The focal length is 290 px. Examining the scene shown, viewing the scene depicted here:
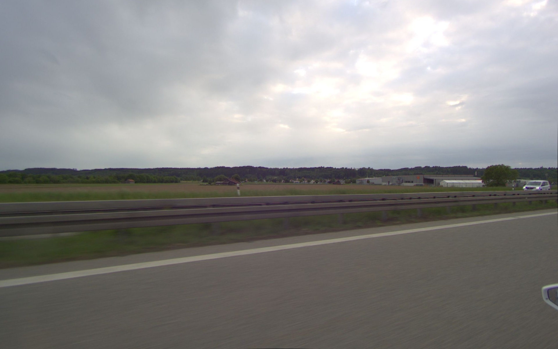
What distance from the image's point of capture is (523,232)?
321 inches

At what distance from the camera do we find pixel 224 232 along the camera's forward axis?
710cm

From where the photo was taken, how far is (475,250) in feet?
19.4

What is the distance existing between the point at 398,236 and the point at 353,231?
113 centimetres

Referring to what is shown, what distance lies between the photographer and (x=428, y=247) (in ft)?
20.0

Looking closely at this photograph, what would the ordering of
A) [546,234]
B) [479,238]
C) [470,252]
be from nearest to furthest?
[470,252] < [479,238] < [546,234]

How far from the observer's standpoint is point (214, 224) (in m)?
6.79

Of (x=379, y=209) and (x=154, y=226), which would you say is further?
(x=379, y=209)

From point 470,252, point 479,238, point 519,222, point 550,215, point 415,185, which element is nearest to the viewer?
point 470,252

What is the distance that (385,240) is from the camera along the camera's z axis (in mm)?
6787

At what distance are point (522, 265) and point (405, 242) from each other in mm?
2061

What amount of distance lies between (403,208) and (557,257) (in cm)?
455

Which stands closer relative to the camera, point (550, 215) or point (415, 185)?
point (550, 215)

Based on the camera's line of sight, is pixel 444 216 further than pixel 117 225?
Yes

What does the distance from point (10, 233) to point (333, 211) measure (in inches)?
273

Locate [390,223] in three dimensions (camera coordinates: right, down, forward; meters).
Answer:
(3.46, 1.42, 9.08)

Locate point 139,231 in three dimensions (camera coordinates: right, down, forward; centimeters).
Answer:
(-338, 125, 681)

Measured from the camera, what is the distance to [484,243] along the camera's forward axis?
6.66m

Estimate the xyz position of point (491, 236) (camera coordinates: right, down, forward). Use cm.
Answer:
(543, 149, 741)

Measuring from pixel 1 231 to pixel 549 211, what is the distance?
756 inches

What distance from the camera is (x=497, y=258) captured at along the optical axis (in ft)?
17.9

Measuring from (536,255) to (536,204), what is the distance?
13.2 metres

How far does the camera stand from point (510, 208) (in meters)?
13.9
